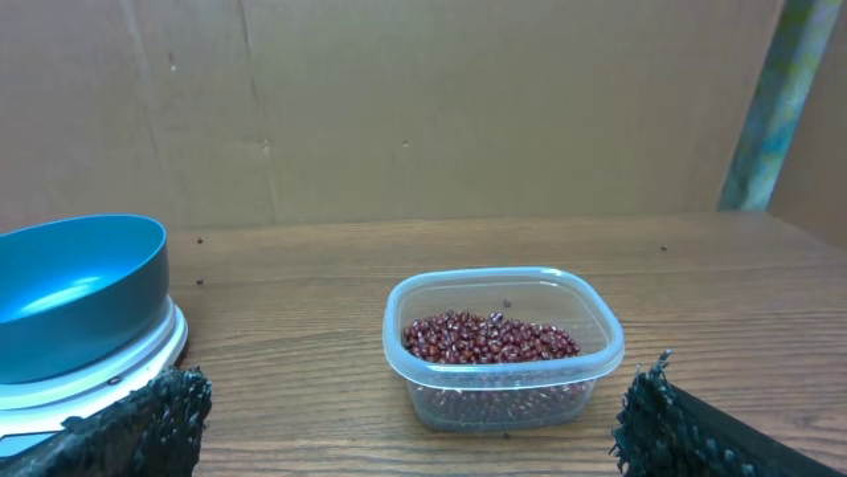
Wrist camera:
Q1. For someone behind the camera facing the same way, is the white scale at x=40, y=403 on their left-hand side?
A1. yes

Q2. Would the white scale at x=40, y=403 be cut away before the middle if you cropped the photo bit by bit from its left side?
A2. yes

